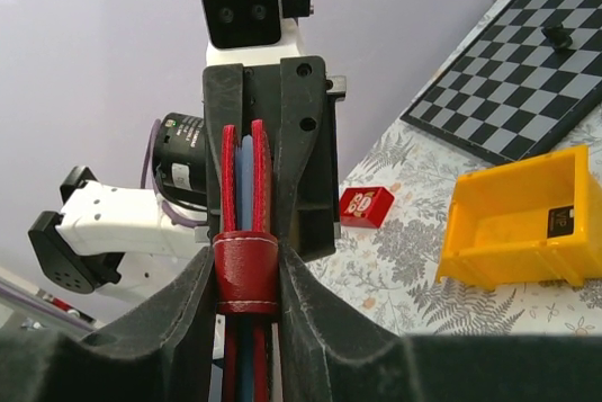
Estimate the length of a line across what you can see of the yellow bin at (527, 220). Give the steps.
Physical span ≈ 13.2 cm
Opposite edges: (519, 161), (523, 282)
Span in the image = √((523 − 519)² + (282 − 161)²) = 121 px
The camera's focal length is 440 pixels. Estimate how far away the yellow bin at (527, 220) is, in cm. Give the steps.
Distance = focal length × physical span ÷ span in the image = 440 × 13.2 ÷ 121 = 48.0 cm
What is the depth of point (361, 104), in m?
0.910
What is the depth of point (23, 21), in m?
0.720
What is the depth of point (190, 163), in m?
0.313
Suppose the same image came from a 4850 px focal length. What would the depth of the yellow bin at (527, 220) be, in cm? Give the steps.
Distance = focal length × physical span ÷ span in the image = 4850 × 13.2 ÷ 121 = 529.1 cm
